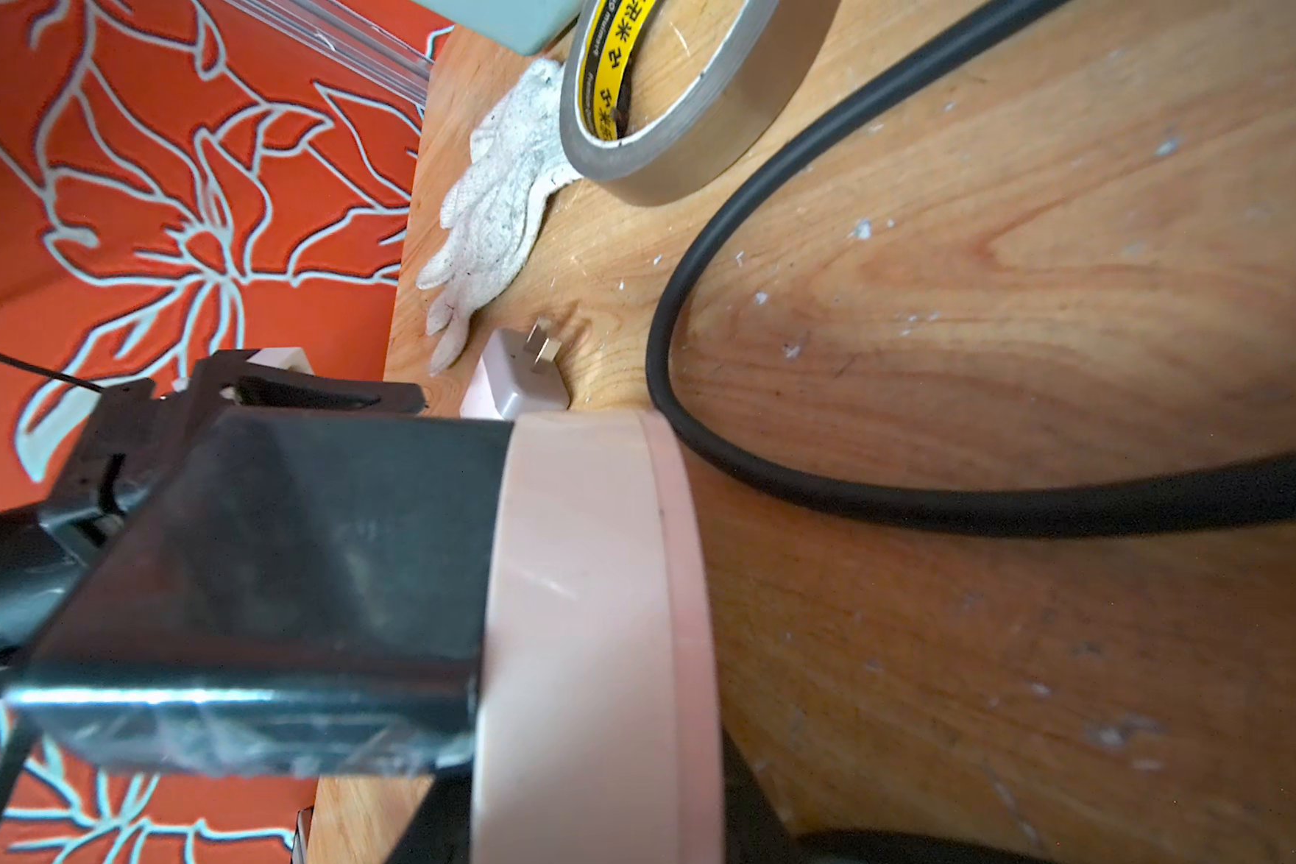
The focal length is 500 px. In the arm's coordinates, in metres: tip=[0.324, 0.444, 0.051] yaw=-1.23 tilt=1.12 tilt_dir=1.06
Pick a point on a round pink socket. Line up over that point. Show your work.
Round pink socket: pixel (588, 572)
Going straight down, the gripper lands at: (595, 712)
Error right in the image ≈ 0.022 m
Error up in the image ≈ 0.024 m
Image right, in the arm's axes = (cos(yaw), sin(yaw)) = (cos(-1.23), sin(-1.23)) = (0.334, -0.942)
Image up, in the arm's axes = (-sin(yaw), cos(yaw)) = (0.942, 0.334)
Move = error right × image right + error up × image up = 0.022 × (0.334, -0.942) + 0.024 × (0.942, 0.334) = (0.030, -0.013) m
Target = tip + move = (0.324, 0.444) + (0.030, -0.013) = (0.354, 0.431) m
Distance to move = √(0.030² + (-0.013)²) = 0.033 m
Already lined up (within 0.02 m)? 0.033 ≥ 0.02, so no
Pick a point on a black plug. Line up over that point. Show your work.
Black plug: pixel (268, 581)
Going straight down, the gripper lands at: (595, 712)
Error right in the image ≈ -0.008 m
Error up in the image ≈ 0.022 m
Image right, in the arm's axes = (cos(yaw), sin(yaw)) = (cos(-1.23), sin(-1.23)) = (0.334, -0.942)
Image up, in the arm's axes = (-sin(yaw), cos(yaw)) = (0.942, 0.334)
Move = error right × image right + error up × image up = -0.008 × (0.334, -0.942) + 0.022 × (0.942, 0.334) = (0.018, 0.015) m
Target = tip + move = (0.324, 0.444) + (0.018, 0.015) = (0.342, 0.459) m
Distance to move = √(0.018² + 0.015²) = 0.023 m
Already lined up (within 0.02 m)? 0.023 ≥ 0.02, so no
